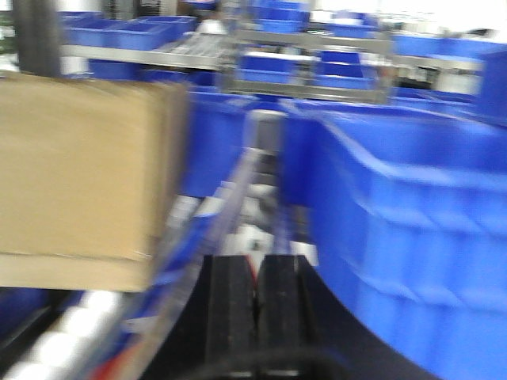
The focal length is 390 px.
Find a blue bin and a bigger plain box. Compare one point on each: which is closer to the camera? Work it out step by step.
Blue bin: pixel (409, 189), depth ~ 23.7 cm
Bigger plain box: pixel (92, 150), depth ~ 35.4 cm
Compare the depths: 23.7 < 35.4
Closer to the camera: blue bin
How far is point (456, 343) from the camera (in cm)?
27.2
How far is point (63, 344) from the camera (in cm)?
32.4
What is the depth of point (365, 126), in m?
0.60
